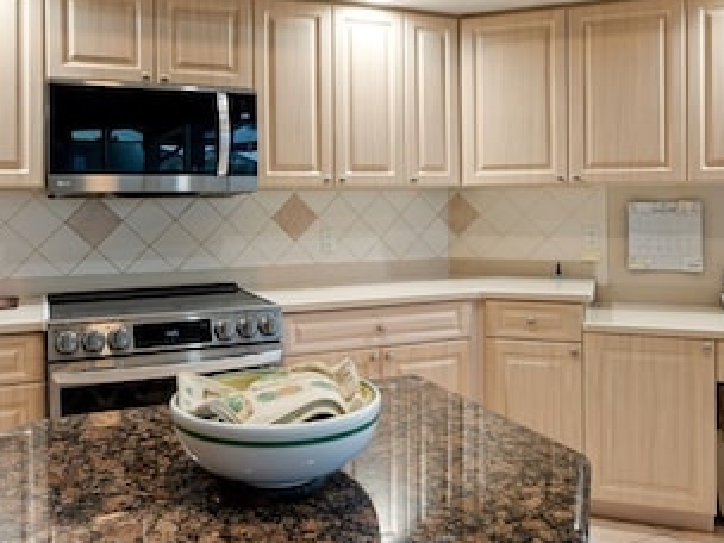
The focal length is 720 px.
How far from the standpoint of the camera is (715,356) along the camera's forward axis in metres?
2.99

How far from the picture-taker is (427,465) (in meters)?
1.18

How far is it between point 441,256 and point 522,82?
105cm

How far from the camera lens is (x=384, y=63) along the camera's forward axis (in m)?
3.38

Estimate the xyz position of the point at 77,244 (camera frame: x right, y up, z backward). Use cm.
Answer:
(-125, 12, -312)

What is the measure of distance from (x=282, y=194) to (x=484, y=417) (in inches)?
91.6

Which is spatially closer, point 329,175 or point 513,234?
point 329,175

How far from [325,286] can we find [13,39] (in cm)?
176

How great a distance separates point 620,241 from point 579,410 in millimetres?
955

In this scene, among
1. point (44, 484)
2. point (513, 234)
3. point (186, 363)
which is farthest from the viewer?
point (513, 234)

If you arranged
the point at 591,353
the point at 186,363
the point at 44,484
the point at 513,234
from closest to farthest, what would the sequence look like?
the point at 44,484 < the point at 186,363 < the point at 591,353 < the point at 513,234

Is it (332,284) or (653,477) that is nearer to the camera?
(653,477)

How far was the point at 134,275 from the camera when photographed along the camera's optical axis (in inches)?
127

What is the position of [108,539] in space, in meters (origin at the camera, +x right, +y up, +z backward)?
(-0.32, -0.33, -0.92)

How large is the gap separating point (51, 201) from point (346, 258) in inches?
57.2

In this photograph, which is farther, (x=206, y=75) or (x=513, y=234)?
(x=513, y=234)

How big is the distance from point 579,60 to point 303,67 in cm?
129

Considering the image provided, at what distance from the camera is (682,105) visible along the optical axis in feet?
10.6

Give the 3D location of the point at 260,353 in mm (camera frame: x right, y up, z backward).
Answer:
(-398, -314, -2827)

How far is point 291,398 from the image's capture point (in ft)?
3.44

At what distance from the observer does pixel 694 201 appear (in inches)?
139

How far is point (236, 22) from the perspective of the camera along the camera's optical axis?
3020mm

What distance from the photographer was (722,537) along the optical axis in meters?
3.07
